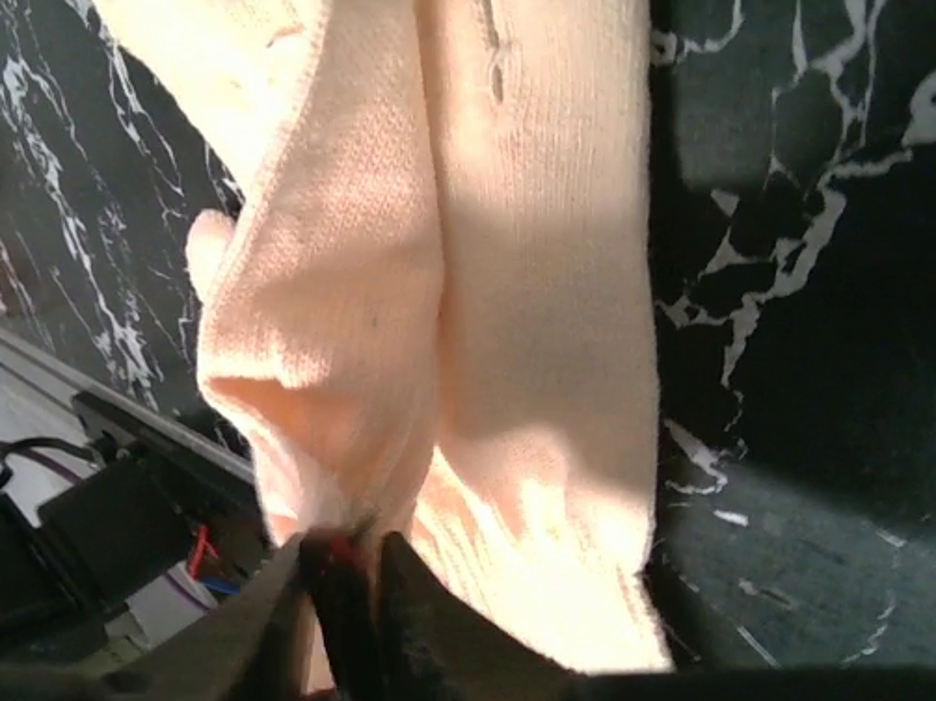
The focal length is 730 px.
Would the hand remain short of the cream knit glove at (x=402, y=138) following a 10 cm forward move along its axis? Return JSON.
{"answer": false}
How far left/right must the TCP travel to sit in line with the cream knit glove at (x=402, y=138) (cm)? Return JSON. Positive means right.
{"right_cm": 1.0}
